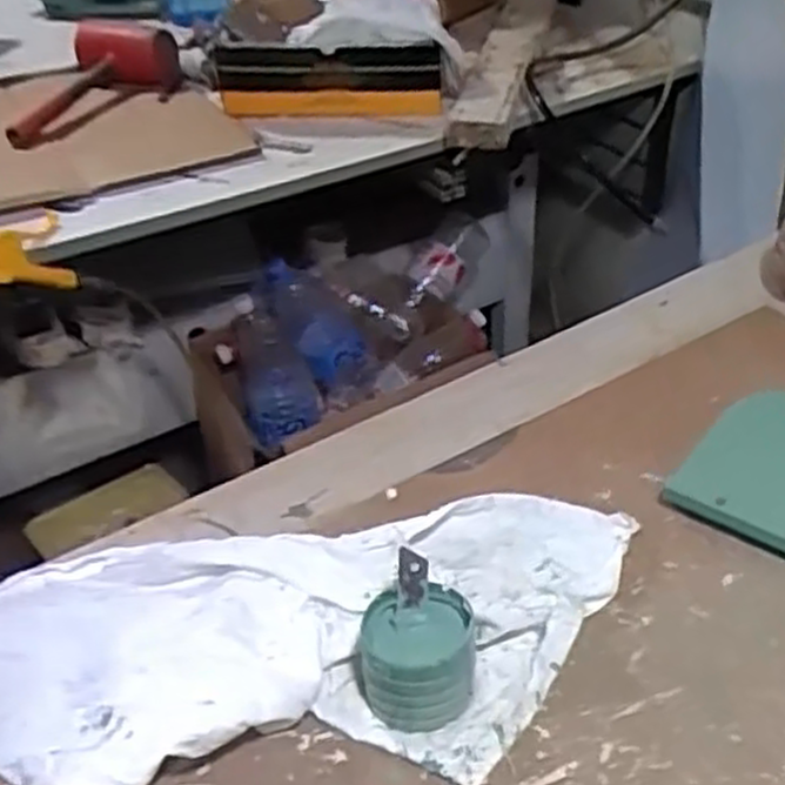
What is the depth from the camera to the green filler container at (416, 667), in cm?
55.1
